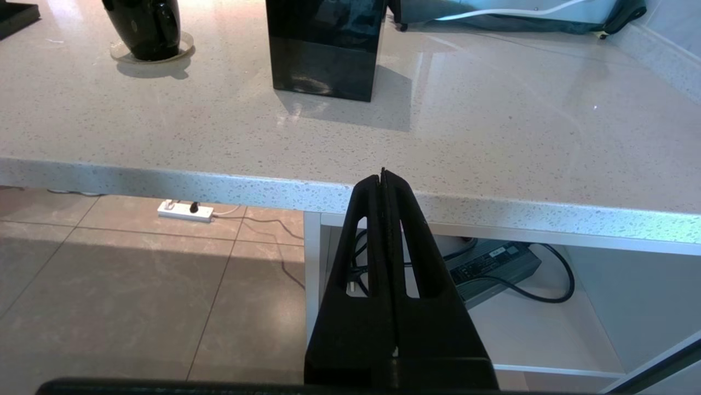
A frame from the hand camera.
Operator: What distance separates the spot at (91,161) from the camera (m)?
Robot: Depth: 0.326 m.
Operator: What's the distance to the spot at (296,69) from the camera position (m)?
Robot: 0.431 m.
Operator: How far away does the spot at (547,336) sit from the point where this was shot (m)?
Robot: Maybe 0.658 m.
